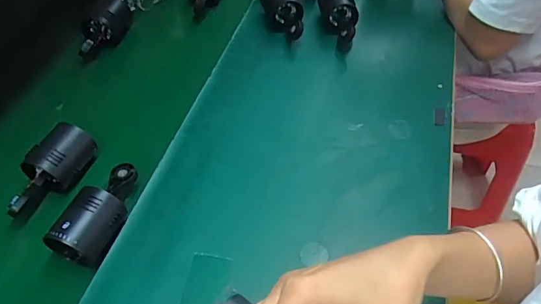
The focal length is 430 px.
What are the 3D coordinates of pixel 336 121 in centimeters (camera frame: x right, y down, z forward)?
(8.8, -4.1, 57.0)

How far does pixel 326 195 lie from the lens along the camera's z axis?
0.495m

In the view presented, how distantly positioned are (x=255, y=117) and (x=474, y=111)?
1.437 ft

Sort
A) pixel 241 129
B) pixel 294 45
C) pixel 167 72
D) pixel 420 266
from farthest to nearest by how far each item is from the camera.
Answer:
1. pixel 167 72
2. pixel 294 45
3. pixel 241 129
4. pixel 420 266

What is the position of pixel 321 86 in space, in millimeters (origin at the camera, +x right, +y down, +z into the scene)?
(73, -93, 614)

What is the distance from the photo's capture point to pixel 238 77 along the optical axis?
0.635m

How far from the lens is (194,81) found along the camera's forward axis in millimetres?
982

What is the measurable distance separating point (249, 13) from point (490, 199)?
78.4 cm

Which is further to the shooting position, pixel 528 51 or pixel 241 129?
pixel 528 51

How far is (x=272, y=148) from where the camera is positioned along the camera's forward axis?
54.7 cm

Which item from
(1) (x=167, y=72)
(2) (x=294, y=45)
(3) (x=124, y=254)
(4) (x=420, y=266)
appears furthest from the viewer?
(1) (x=167, y=72)

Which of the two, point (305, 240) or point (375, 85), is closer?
point (305, 240)

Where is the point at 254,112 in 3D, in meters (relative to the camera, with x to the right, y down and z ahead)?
(-0.022, -0.053, 0.588)

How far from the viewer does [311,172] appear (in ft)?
1.703

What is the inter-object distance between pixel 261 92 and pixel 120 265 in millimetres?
293

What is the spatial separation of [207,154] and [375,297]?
1.093ft

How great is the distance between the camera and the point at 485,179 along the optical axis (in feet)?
4.539

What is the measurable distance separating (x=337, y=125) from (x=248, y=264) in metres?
0.222

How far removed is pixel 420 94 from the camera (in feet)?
1.985

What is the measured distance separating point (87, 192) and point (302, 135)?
262 mm

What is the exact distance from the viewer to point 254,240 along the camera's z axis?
1.521 ft

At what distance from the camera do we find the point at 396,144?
0.551 meters

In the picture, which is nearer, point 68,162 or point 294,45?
point 68,162
